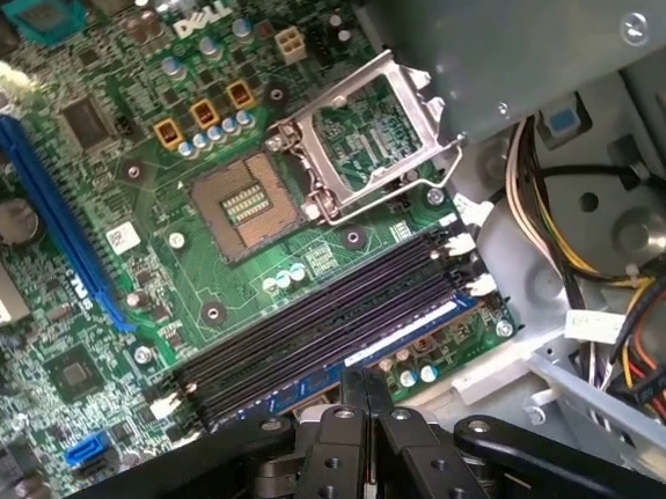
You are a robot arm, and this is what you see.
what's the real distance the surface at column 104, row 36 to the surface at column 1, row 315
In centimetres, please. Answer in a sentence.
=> The segment joining the surface at column 104, row 36 and the surface at column 1, row 315 has a length of 13.2 cm.
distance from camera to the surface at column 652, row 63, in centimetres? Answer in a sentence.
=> The surface at column 652, row 63 sits 21.1 cm from the camera.
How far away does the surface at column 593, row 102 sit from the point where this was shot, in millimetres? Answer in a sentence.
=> The depth of the surface at column 593, row 102 is 227 mm.
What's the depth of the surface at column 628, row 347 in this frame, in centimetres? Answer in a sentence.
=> Along the camera's viewing axis, the surface at column 628, row 347 is 20.1 cm out.
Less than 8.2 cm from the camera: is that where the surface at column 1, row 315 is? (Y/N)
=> N
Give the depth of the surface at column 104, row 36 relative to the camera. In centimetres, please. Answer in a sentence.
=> Looking through the camera, the surface at column 104, row 36 is about 20.6 cm away.
